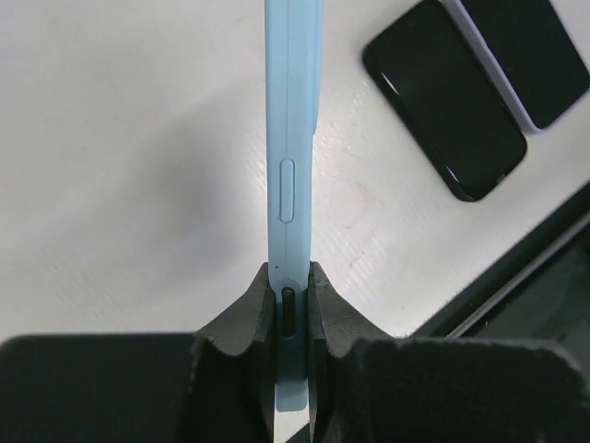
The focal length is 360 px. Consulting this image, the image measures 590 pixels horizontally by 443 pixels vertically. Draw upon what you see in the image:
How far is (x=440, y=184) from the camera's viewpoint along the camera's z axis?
0.954ft

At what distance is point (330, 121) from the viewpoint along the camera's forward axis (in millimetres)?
267

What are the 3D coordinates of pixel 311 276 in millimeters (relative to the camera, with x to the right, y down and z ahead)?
(5, 16, 120)

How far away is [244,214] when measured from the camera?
0.256 meters

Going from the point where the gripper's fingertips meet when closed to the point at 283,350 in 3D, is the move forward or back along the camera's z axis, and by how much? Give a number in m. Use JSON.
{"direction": "back", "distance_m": 0.041}

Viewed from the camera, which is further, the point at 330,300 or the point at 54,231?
the point at 54,231

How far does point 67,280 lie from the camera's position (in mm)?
232

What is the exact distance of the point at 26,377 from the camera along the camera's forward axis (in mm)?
32

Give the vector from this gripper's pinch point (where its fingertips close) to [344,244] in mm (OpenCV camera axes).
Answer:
(37, -4, 125)

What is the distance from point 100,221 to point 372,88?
215 mm

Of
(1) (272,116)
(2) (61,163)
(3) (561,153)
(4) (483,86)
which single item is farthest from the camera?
(3) (561,153)

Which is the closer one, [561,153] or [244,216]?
[244,216]

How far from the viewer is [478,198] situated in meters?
0.289

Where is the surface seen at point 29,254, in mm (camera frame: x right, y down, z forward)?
(-169, 17, 226)

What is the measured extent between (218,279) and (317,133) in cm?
12.7

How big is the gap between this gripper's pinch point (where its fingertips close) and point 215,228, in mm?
117

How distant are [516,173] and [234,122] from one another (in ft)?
0.787

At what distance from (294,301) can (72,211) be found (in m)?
0.191

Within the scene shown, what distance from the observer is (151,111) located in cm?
23.8

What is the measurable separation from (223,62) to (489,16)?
0.696 ft

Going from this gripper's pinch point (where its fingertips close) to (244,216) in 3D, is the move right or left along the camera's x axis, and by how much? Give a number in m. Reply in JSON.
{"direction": "left", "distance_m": 0.035}

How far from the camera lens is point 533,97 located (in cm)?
29.5

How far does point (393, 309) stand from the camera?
288 mm

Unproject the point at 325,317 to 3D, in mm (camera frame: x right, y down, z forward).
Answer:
(7, 22, 87)

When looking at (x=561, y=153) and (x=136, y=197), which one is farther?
(x=561, y=153)

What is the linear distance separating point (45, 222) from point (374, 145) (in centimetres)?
23.2

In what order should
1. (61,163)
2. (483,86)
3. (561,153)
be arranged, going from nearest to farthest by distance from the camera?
(61,163) → (483,86) → (561,153)
